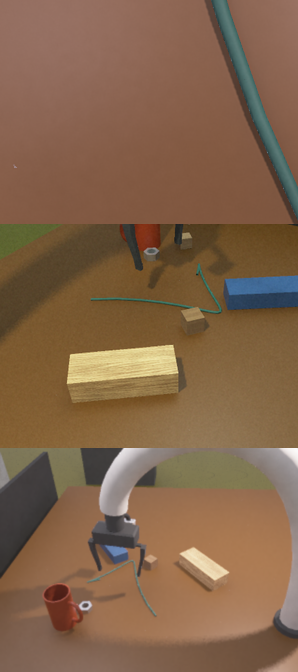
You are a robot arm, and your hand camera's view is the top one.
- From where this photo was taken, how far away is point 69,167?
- The depth is 18.5 cm.
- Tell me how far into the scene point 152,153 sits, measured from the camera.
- It's 18.3 cm away.
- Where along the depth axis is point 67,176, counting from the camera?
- 18.6 cm from the camera.
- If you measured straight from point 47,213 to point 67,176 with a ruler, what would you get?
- Looks like 1.7 cm.
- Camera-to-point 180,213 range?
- 18.7 cm from the camera.
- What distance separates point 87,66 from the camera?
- Estimated at 17.7 cm.
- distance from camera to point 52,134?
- 18.3 cm or so.
